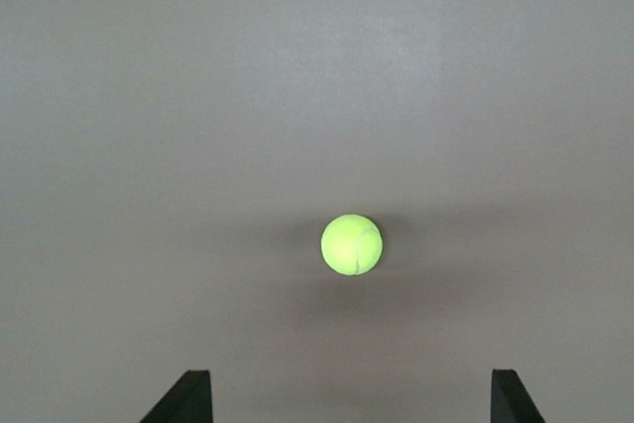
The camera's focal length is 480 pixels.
remaining stroke from fingertips to the yellow-green tennis ball: 0.308 m
TCP lateral offset to the yellow-green tennis ball: left 0.023 m
